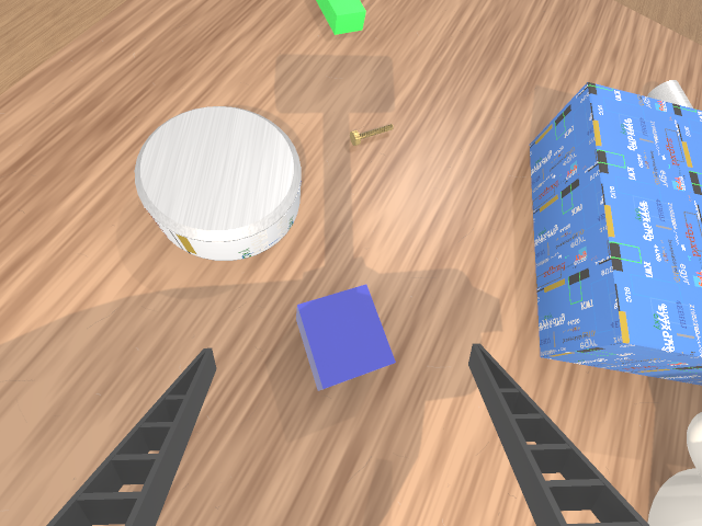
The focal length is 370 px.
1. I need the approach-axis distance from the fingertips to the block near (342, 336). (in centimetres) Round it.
2 cm
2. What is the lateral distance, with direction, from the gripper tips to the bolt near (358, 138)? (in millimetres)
right 12 mm
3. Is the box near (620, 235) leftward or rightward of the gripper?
right
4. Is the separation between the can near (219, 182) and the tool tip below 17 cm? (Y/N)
Y
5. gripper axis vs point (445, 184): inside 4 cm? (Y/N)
N
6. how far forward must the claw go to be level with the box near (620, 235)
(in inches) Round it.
2 in
